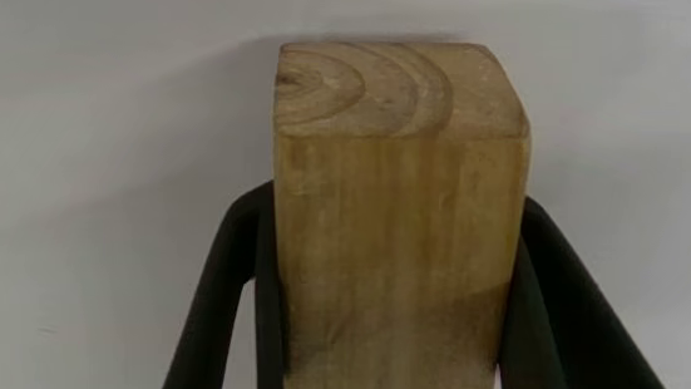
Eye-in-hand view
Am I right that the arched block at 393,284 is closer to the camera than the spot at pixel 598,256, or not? yep
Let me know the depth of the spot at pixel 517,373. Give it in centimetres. 10.1
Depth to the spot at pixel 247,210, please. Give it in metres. 0.129
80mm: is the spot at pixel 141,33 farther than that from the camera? yep
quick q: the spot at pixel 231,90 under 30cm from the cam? yep
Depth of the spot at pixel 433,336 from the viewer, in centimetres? 11.0
